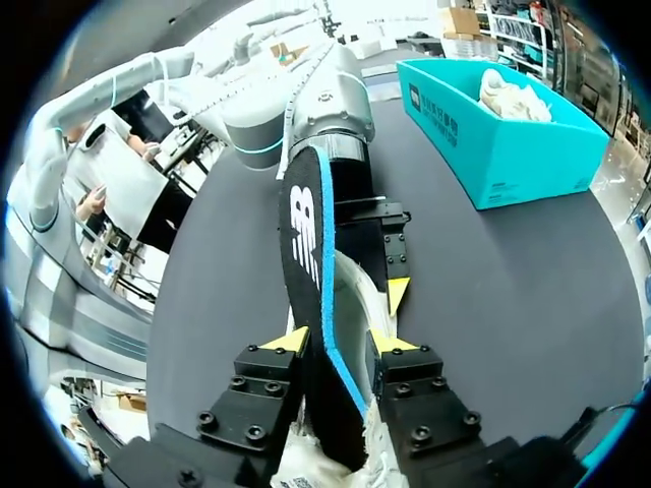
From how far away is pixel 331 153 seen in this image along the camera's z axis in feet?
0.456

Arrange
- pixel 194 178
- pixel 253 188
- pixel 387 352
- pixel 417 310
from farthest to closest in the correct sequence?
pixel 194 178 → pixel 253 188 → pixel 417 310 → pixel 387 352

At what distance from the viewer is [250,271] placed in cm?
30.6

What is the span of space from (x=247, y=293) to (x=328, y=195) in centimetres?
25.1

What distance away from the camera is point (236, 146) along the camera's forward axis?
28.2cm

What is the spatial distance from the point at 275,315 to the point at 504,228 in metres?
0.320

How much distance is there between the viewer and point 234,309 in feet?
0.915

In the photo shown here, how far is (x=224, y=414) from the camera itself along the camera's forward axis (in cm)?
4.6

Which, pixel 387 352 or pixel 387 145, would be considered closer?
pixel 387 352

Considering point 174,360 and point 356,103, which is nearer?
point 356,103

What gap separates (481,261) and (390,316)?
0.428ft

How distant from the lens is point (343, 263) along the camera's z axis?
0.158m

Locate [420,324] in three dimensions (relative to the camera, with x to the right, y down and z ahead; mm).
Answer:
(83, 77, 200)

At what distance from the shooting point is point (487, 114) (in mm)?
140

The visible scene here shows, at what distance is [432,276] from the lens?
22.2 centimetres

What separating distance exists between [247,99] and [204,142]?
15.416 ft

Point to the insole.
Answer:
(305,244)

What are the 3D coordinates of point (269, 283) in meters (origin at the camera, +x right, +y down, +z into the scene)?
(-0.099, 0.046, 0.285)
